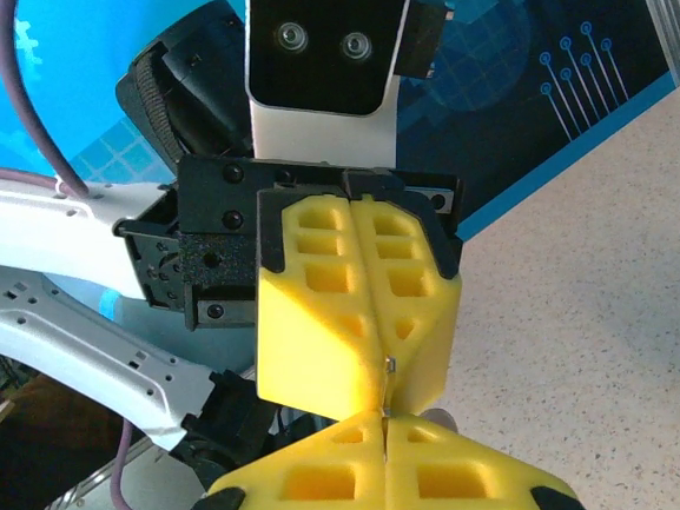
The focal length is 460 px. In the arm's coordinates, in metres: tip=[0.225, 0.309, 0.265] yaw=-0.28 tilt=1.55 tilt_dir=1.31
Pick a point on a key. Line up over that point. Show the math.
Key: at (389, 363)
Where the gripper would land: (385, 437)
Offset right in the picture ≈ 0.008 m
Offset up in the picture ≈ 0.005 m
Picture right, in the arm's axes = (cos(yaw), sin(yaw)) = (cos(-0.28), sin(-0.28)) = (0.961, -0.276)
Picture up, in the arm's axes = (-sin(yaw), cos(yaw)) = (0.276, 0.961)
Move = offset right * picture right + offset up * picture up = 0.008 * (0.961, -0.276) + 0.005 * (0.276, 0.961) = (0.009, 0.003) m
Goal = tip + move = (0.225, 0.309) + (0.009, 0.003) = (0.234, 0.312) m
Length of the move = sqrt(0.009^2 + 0.003^2) = 0.009 m
Lined up before the move (within 0.02 m)? 0.009 < 0.02, so yes
